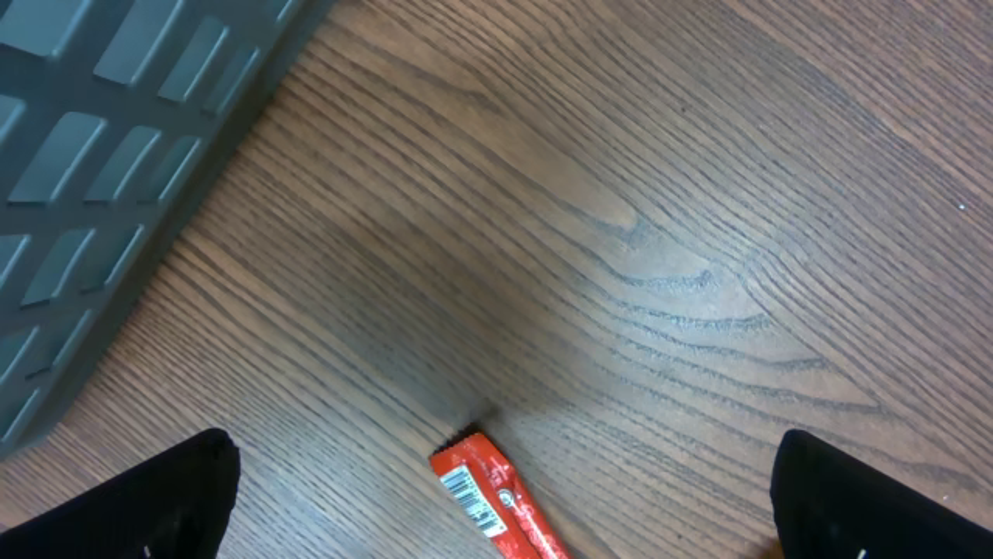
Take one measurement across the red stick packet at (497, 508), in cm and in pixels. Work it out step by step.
Real span ~ 2.6 cm
Edge pixels: (478, 525), (525, 486)
Span in pixels = sqrt((525 - 478)**2 + (525 - 486)**2) = 61 px
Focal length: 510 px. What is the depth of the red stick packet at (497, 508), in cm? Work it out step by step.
Distance from the camera = focal length * real span / span in pixels = 510 * 2.6 / 61 = 21.7 cm
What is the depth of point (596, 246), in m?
0.22
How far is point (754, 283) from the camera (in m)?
0.22
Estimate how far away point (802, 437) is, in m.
0.09
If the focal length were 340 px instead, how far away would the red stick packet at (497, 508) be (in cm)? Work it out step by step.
Distance from the camera = focal length * real span / span in pixels = 340 * 2.6 / 61 = 14.5 cm
